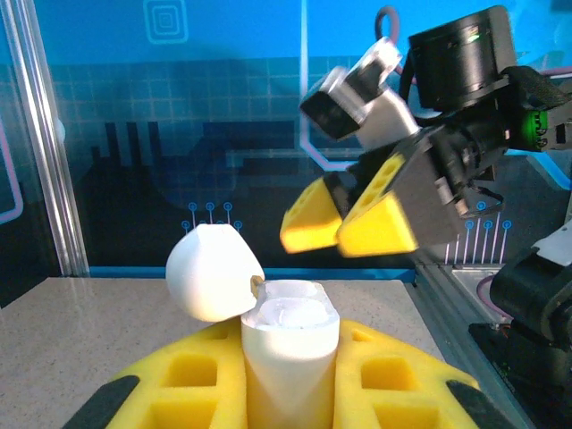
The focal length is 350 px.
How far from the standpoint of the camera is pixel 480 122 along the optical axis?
271 millimetres

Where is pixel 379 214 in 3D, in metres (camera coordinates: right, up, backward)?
(0.049, 0.000, -0.182)

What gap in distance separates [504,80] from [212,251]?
0.287 meters

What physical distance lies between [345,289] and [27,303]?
56.5cm

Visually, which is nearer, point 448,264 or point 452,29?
point 452,29

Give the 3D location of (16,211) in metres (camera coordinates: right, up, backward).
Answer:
(-0.489, 0.005, -0.625)

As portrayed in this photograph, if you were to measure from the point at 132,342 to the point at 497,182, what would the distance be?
2.260ft

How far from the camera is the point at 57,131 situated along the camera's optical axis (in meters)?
0.674

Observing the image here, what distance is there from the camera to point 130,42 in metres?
0.627

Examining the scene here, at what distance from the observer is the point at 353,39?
23.80 inches

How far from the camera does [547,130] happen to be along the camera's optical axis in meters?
0.264

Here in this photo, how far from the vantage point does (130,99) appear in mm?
657

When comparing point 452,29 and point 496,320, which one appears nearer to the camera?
point 452,29

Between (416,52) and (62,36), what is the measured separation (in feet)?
2.167

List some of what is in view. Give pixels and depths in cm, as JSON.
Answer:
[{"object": "case", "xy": [290, 343], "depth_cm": 6.6}]

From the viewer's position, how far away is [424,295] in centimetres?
63.0

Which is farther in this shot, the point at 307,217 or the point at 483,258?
the point at 483,258

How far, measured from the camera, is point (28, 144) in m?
0.649
